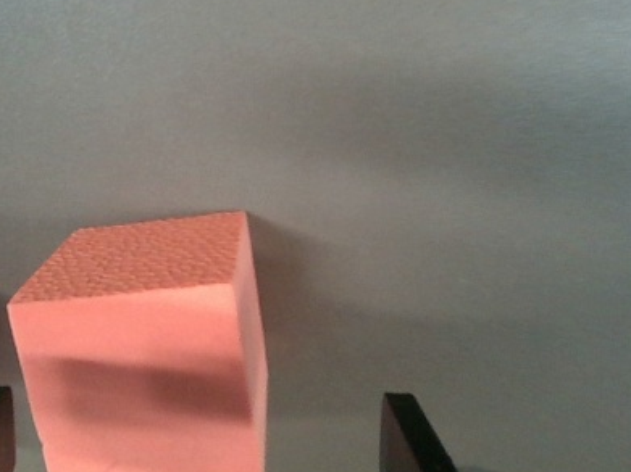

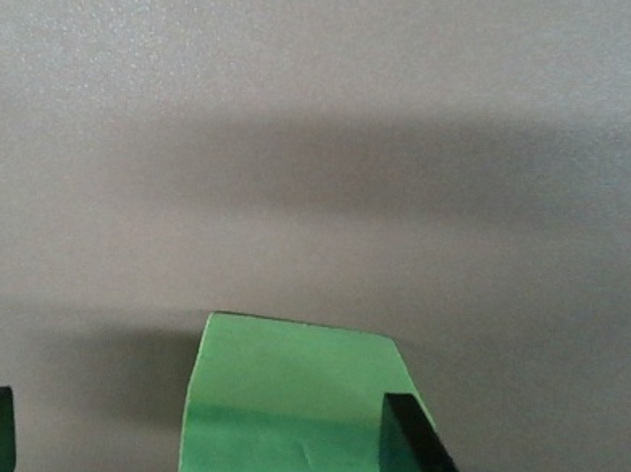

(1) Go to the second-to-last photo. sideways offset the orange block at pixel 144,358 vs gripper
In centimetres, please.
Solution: left by 1.3 centimetres
